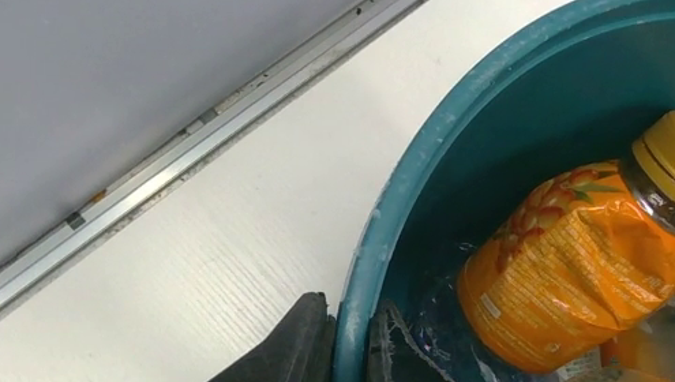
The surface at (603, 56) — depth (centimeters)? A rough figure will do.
19 centimeters
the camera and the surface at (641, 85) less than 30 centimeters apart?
yes
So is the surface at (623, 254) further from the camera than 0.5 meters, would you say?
no
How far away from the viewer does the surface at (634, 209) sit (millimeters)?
208 millimeters
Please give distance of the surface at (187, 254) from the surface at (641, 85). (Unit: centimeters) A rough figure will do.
29 centimeters
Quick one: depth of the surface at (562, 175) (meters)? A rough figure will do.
0.23 meters
